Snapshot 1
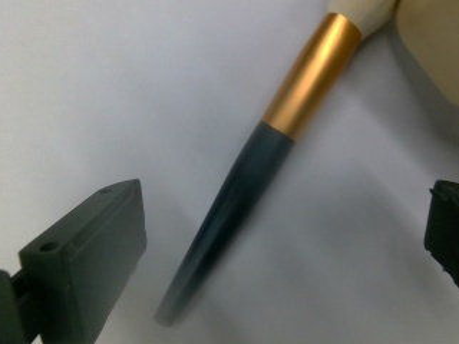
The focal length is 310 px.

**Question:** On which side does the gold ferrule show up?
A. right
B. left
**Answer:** A.

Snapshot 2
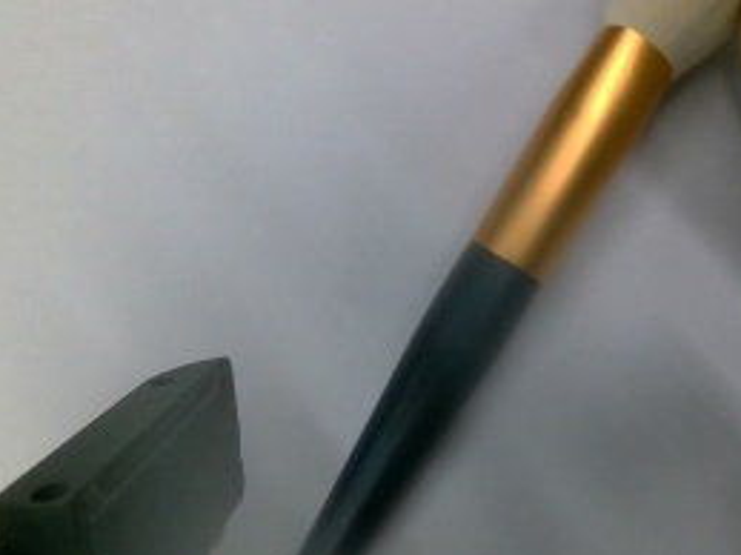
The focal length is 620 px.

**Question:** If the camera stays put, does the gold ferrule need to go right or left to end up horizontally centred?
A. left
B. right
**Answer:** A.

